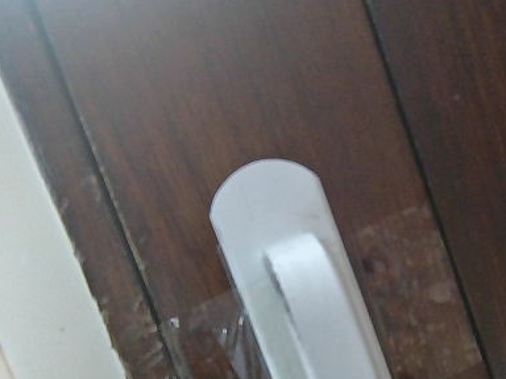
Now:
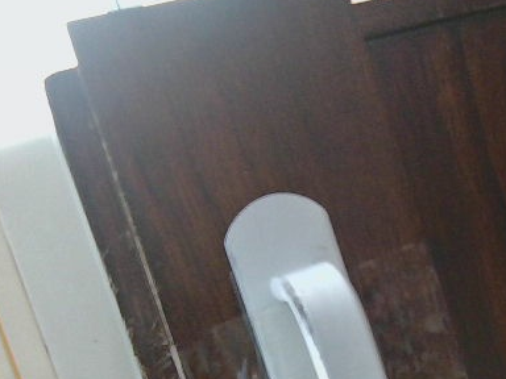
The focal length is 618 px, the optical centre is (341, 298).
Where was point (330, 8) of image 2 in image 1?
out of view
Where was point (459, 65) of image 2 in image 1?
out of view
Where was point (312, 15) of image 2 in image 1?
out of view
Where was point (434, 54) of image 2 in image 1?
out of view
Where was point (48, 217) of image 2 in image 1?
out of view
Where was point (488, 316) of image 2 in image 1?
out of view
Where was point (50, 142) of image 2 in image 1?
out of view
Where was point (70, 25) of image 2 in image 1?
out of view
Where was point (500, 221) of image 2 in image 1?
out of view
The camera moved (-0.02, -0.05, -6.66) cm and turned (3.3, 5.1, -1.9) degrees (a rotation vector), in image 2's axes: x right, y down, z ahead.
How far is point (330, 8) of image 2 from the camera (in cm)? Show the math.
Same point in image 1: out of view, so can't triangulate
Depth by eye: about 17.9 cm
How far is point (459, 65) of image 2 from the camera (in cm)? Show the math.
Same point in image 1: out of view, so can't triangulate
Depth by eye: about 24.6 cm
